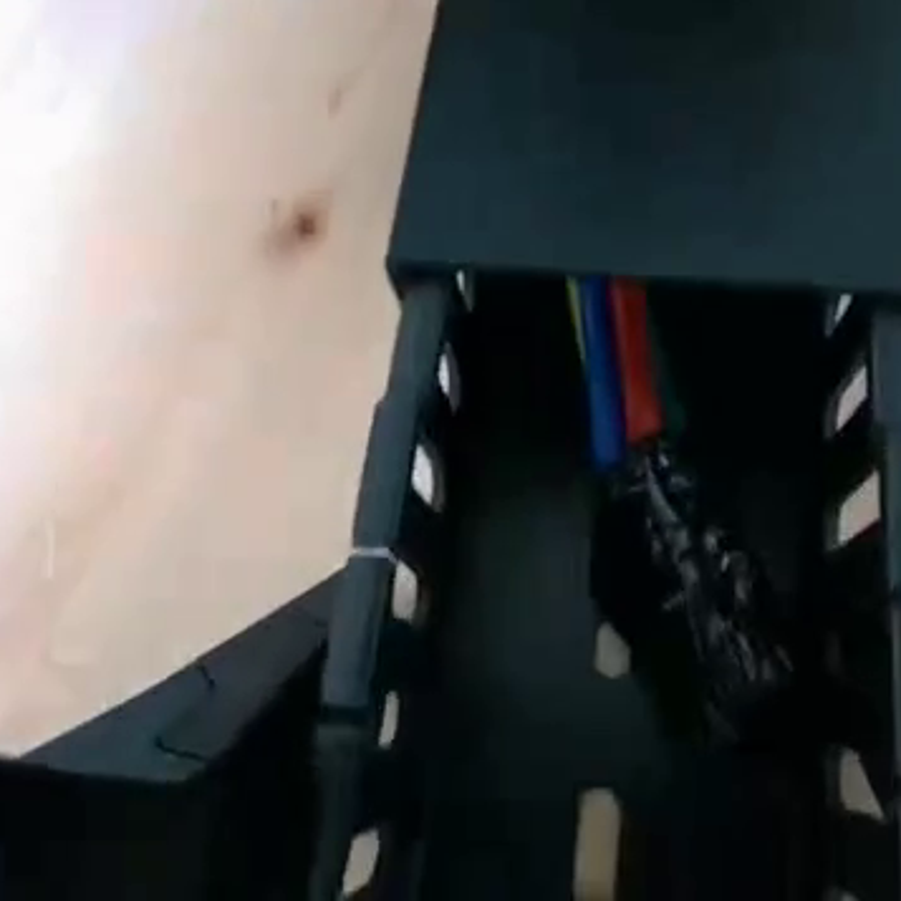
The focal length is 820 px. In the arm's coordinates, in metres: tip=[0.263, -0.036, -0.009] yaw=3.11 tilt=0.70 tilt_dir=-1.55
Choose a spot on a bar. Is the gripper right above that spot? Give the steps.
Bar: pixel (657, 145)
Going straight down, the gripper lands at: (612, 597)
Error right in the image ≈ 0.005 m
Error up in the image ≈ 0.044 m
Image right, in the arm's axes = (cos(yaw), sin(yaw)) = (cos(3.11), sin(3.11)) = (-1.000, 0.032)
Image up, in the arm's axes = (-sin(yaw), cos(yaw)) = (-0.032, -1.000)
Move = error right × image right + error up × image up = 0.005 × (-1.000, 0.032) + 0.044 × (-0.032, -1.000) = (-0.006, -0.044) m
Target = tip + move = (0.263, -0.036) + (-0.006, -0.044) = (0.257, -0.080) m
Distance to move = √((-0.006)² + (-0.044)²) = 0.044 m
Lined up (within 0.02 m)? 0.044 ≥ 0.02, so no
